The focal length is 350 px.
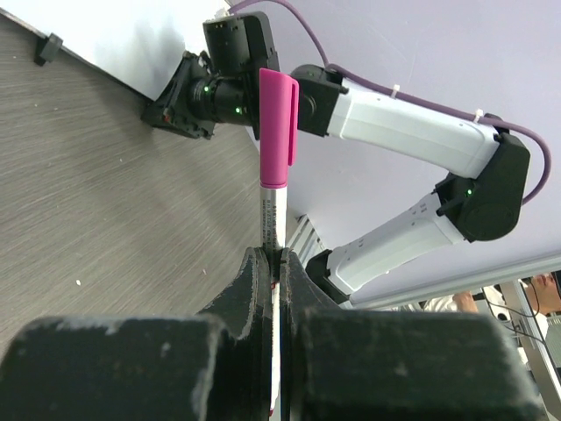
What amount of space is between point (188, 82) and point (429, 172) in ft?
1.800

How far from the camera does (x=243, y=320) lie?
7.2cm

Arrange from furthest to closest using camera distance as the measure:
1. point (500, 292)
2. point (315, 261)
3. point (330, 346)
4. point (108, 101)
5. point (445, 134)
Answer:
1. point (500, 292)
2. point (315, 261)
3. point (108, 101)
4. point (445, 134)
5. point (330, 346)

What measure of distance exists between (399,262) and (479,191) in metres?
0.151

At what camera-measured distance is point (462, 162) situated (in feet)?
1.233

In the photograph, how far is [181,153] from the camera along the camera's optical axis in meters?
0.559

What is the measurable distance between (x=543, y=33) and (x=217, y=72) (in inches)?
22.70

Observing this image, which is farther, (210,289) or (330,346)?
(210,289)

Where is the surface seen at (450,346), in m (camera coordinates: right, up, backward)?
(0.016, -0.013, -0.032)

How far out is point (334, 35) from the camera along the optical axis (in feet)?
2.239

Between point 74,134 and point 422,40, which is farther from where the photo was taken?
point 422,40

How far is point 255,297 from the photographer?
8.9 centimetres

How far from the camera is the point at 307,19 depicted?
68.5 cm

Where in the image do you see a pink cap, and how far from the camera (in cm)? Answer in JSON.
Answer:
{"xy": [278, 123], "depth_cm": 12.1}

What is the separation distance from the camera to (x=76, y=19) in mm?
428

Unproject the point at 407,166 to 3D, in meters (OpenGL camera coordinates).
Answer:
(0.278, 0.102, -0.760)

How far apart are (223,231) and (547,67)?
63.9 cm

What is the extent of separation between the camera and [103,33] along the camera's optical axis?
45.2 cm
